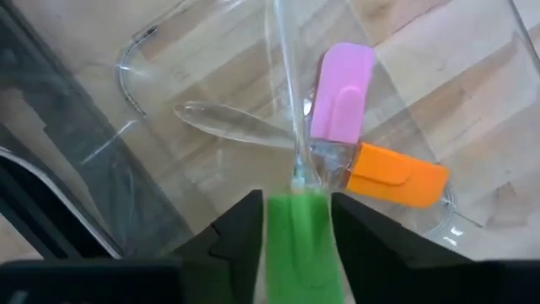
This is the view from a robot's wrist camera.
On the screen, to get to the orange spatula at (397,172), which vertical direction does the green spatula at (299,241) need to take?
up
If the pink spatula at (342,93) were slid to the orange spatula at (397,172), which way would it move in the image, down or up?
down
How does the pink spatula at (342,93) compare with the green spatula at (299,241) in distance from the camera? Answer closer or farther.
farther
Taking the green spatula at (299,241) as the fixed target, in which direction, right or left, must the orange spatula at (397,172) travel within the frame?
left
Destination is the green spatula at (299,241). Moving the orange spatula at (397,172) there: closer to the camera or farther from the camera?
closer
The gripper should back off from the pink spatula at (342,93); which way should it move sideways?
left
